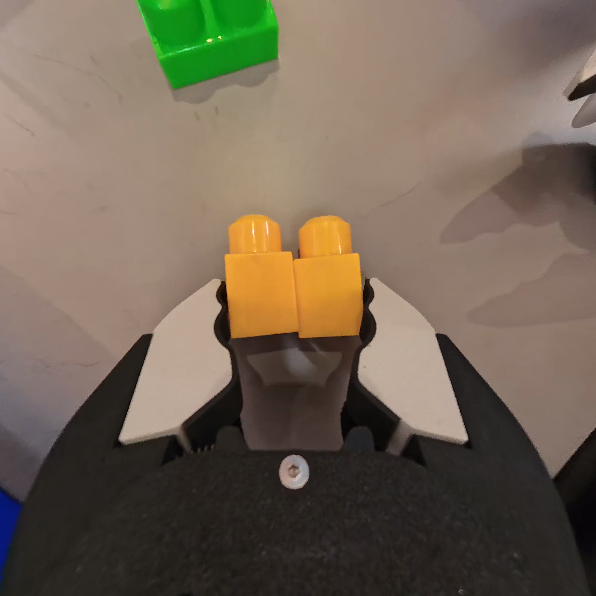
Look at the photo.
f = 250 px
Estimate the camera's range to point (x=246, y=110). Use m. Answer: around 0.145 m
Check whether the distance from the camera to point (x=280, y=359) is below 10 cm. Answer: no
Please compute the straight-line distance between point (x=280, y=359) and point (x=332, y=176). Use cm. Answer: around 11.5 cm
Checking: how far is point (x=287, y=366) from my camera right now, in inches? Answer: around 5.9 in
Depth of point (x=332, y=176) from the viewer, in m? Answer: around 0.151 m
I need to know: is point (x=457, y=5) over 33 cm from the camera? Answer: no
